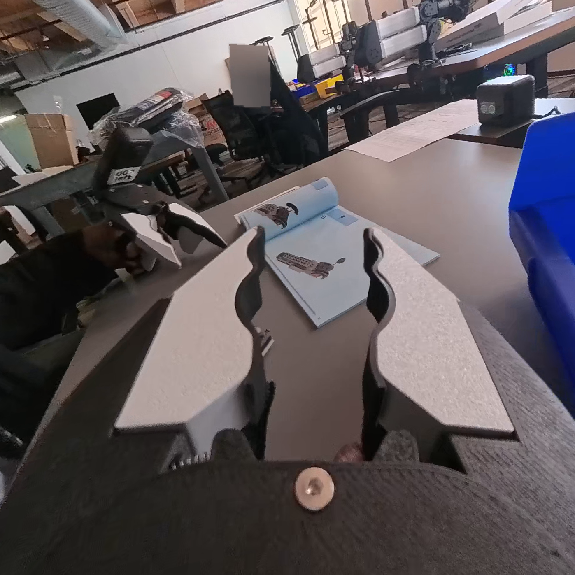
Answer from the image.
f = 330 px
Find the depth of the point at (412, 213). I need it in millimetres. Roughly 353 millimetres from the viewpoint.
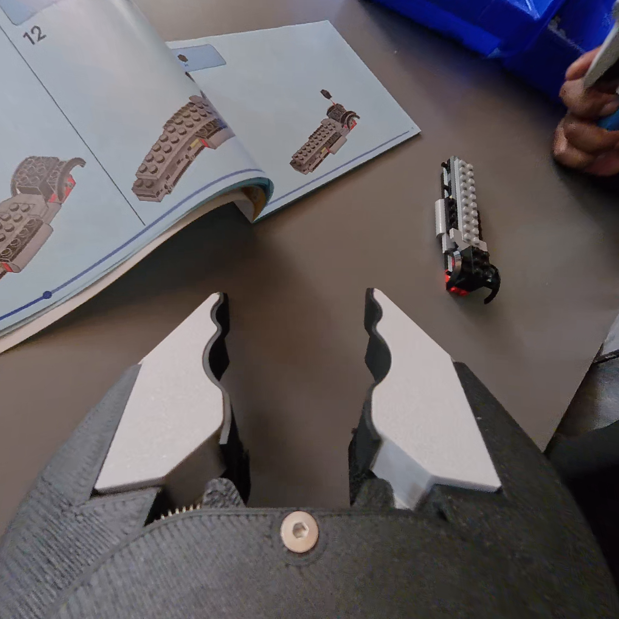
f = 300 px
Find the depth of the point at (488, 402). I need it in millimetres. Roughly 79 millimetres from the viewpoint.
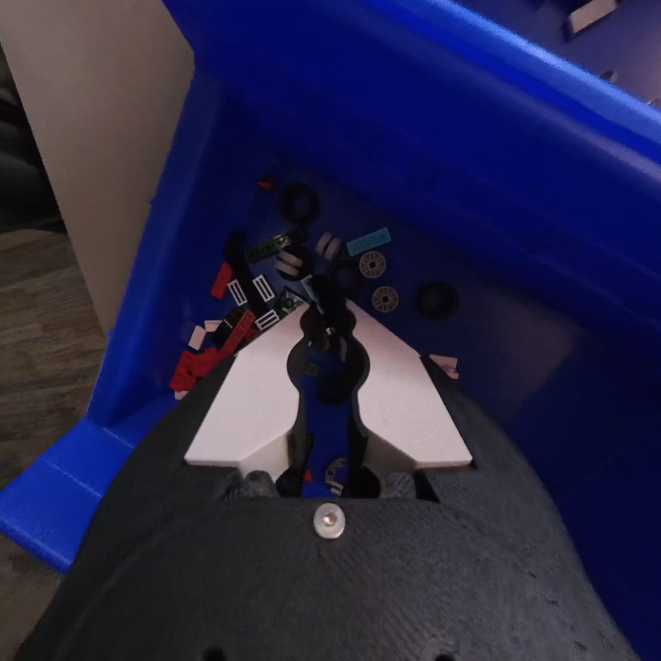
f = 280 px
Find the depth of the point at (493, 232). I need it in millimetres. Roughly 109 millimetres from the viewpoint.
